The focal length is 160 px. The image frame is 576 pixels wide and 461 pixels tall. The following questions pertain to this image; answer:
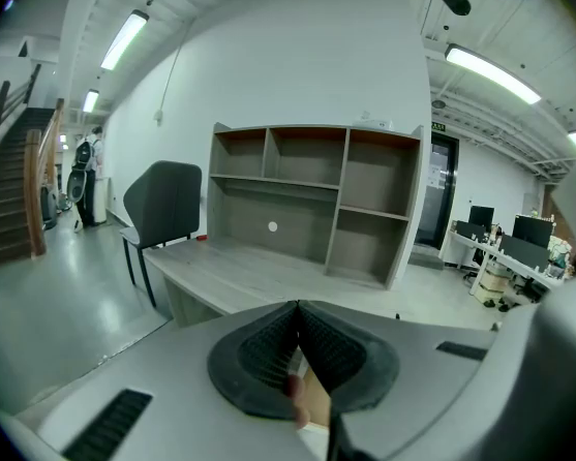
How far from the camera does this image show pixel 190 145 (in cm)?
88.4

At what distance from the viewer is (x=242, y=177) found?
61.9cm

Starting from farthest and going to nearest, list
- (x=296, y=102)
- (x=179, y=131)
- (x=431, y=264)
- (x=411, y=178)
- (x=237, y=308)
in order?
(x=431, y=264)
(x=179, y=131)
(x=296, y=102)
(x=411, y=178)
(x=237, y=308)

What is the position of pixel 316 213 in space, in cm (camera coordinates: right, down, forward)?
(12.5, -7.4, 66.4)

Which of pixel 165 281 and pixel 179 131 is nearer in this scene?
pixel 165 281

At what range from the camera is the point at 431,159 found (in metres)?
2.220

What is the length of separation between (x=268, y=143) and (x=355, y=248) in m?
0.560

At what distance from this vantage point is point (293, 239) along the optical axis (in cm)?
73.2

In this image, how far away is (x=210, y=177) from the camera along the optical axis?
0.689m

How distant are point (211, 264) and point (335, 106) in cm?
81.2

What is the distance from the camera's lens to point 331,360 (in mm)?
67

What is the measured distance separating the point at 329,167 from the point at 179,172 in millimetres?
687

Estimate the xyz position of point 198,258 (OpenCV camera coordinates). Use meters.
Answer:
(-0.357, 0.114, 0.573)

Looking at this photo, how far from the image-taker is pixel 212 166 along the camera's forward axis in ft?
2.249

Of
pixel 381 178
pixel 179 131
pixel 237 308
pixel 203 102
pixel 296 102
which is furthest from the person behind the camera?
pixel 179 131

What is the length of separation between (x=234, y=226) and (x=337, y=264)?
22.51 inches

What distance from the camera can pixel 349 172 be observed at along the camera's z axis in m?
0.577

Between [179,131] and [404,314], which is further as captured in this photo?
[179,131]

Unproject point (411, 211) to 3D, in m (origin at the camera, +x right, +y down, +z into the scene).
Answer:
(0.400, -0.060, 0.425)

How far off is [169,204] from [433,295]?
2972 mm

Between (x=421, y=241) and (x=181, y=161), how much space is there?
3.977 meters

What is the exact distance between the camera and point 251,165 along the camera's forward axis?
723mm

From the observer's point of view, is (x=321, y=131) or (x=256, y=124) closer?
(x=321, y=131)
